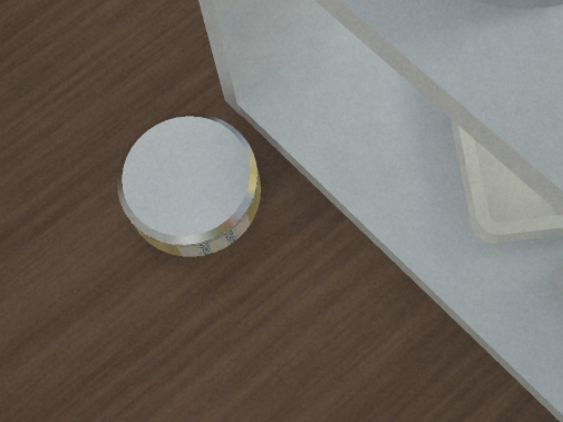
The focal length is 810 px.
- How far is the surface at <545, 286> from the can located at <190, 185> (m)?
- around 0.216m
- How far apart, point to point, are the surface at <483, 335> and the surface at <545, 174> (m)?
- around 0.214m
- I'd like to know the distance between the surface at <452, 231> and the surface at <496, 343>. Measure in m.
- around 0.070m
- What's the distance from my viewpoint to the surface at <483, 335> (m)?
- around 0.461m
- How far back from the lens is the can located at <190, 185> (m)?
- around 0.479m
